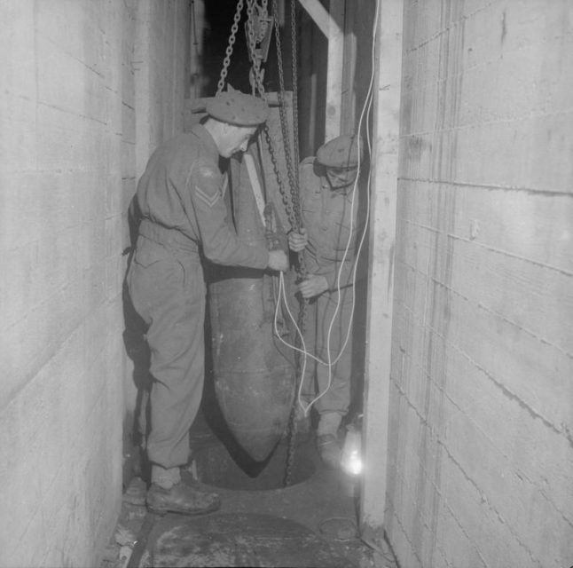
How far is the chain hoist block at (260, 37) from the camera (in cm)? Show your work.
Endpoints: (267, 13), (259, 60)
Real size ~ 29.6 cm
Size in pixels = sqrt((267 - 259)**2 + (60 - 13)**2) = 48 px
Focal length ~ 730 px
Depth = focal length * real size / size in pixels = 730 * 29.6 / 48 = 450.2 cm
